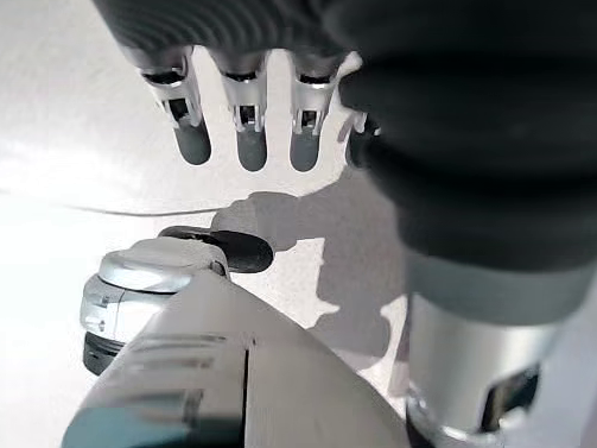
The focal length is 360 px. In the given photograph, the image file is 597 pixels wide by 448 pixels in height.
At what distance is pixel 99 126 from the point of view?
1.865 feet

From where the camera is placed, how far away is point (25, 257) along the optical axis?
0.549 m

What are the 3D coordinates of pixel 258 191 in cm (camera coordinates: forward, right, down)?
(65.6, -7.4, -5.6)

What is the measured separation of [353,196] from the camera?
697 millimetres

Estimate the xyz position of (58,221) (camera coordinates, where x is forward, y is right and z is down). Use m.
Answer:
(0.559, -0.383, -0.003)

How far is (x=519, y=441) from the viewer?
0.554 metres

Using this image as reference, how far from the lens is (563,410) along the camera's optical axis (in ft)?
1.680

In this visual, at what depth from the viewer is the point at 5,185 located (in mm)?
541

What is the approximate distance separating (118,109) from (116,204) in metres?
0.146

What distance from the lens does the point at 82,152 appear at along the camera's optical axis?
56.4cm

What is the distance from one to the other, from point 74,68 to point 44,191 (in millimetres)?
191

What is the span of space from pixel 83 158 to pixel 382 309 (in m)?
0.590

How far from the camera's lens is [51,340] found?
1.831 feet

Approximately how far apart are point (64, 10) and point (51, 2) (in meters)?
0.018

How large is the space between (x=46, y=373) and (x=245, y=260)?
1.252 ft

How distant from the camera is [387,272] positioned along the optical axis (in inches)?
28.10

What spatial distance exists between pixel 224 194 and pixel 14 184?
1.055ft

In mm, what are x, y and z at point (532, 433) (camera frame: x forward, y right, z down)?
(542, 347, 312)
